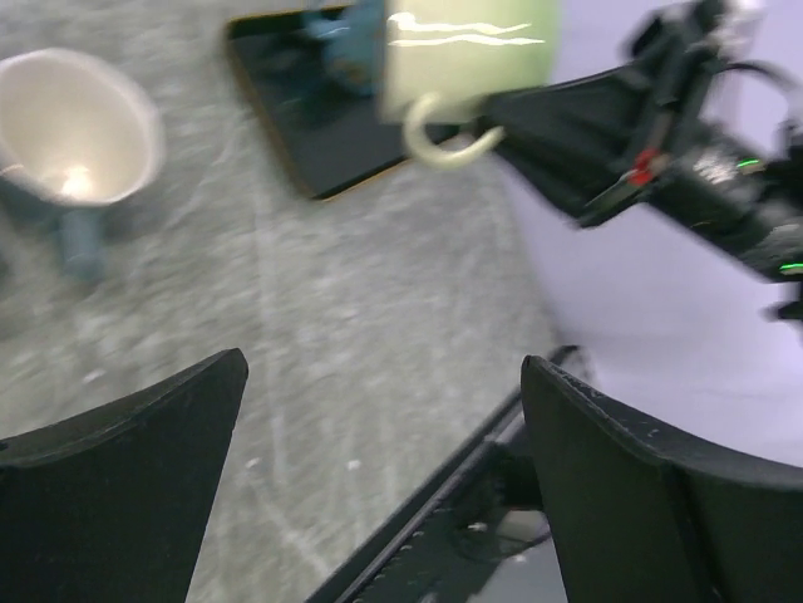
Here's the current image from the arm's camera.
Question: Without moving the gripper, would the handle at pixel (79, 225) need to be moved left to get in line with it? Write 1 for yes and 0 for no.
Answer: 0

Question: To get the pale green ceramic mug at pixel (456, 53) over to the handle, would it have to go right or left in the image?
Answer: Left.

Question: Considering only the vertical axis of the image, is the handle down or up from the pale green ceramic mug?
Answer: Down.

